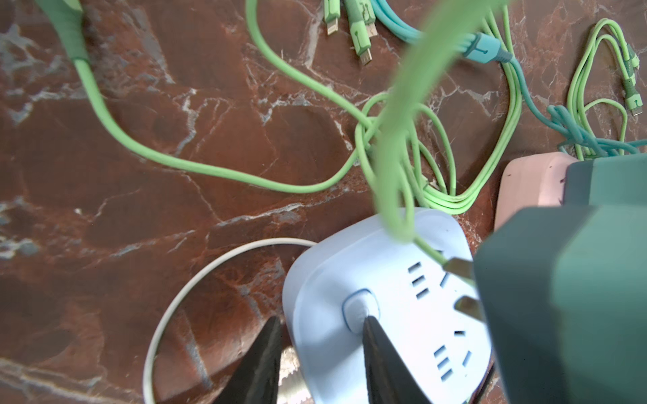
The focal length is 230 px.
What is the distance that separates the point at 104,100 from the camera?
0.304ft

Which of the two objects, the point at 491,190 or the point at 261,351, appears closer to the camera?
the point at 261,351

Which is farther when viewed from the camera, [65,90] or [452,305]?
[452,305]

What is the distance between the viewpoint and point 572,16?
0.224 m

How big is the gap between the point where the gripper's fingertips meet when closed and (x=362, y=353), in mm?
20

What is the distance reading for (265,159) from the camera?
0.379 feet

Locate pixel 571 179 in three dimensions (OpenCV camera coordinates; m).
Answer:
(0.172, -0.014, 0.156)

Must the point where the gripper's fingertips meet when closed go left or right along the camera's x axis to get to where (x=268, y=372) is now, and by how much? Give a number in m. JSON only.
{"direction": "left", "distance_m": 0.017}

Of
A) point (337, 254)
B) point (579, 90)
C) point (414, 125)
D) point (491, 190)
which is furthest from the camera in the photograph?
point (579, 90)

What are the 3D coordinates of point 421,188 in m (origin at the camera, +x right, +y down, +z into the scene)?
(0.059, -0.007, 0.135)

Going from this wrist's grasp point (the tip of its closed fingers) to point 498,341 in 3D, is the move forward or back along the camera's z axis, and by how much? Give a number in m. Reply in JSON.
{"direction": "back", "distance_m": 0.051}

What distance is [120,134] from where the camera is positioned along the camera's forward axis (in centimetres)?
9.3

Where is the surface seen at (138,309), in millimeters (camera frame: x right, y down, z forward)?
(-78, 43, 96)

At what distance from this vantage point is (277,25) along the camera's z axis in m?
0.119

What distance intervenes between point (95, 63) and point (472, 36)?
8.18 inches

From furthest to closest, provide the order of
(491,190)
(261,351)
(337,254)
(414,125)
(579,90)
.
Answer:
(579,90)
(491,190)
(414,125)
(337,254)
(261,351)

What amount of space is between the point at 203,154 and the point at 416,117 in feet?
0.428

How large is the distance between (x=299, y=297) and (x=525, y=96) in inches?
8.87

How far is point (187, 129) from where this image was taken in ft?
0.339

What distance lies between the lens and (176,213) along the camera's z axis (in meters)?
0.101

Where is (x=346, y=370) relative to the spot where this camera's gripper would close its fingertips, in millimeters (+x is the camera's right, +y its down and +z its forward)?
(11, 15, -1)

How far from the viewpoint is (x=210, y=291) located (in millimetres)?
106

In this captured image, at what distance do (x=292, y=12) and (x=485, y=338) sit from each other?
0.642 feet

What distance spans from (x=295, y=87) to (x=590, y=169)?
195mm

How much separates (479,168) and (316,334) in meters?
0.165

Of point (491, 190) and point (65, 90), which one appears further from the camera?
point (491, 190)

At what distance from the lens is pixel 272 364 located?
7.9 cm
